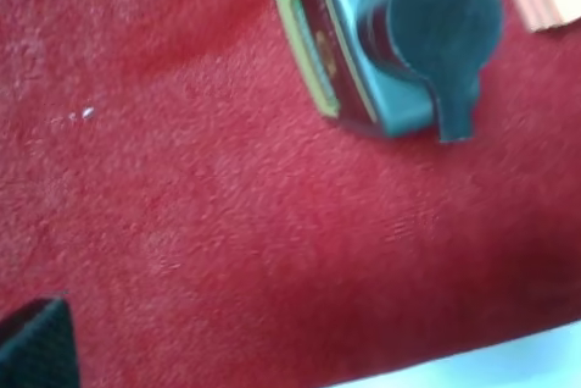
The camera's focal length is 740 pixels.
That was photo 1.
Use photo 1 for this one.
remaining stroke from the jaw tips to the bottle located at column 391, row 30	3.1 inches
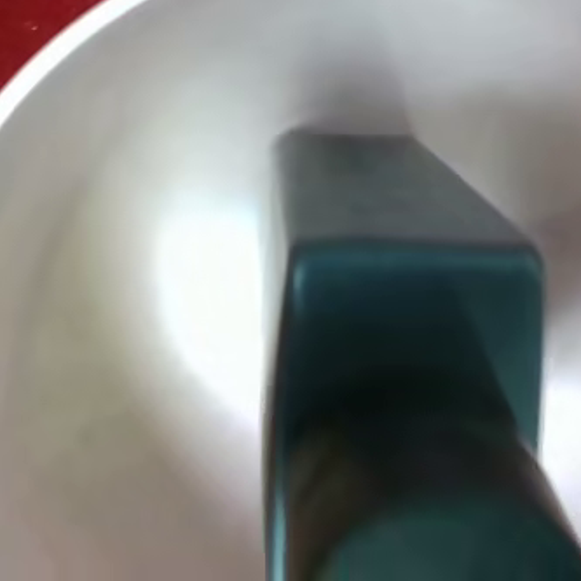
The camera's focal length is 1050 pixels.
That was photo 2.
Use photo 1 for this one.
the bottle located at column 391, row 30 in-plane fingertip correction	0.4 inches to the right and 1.3 inches up
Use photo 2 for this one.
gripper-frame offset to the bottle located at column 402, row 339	0.1 inches to the right, 0.1 inches up and 0.5 inches forward
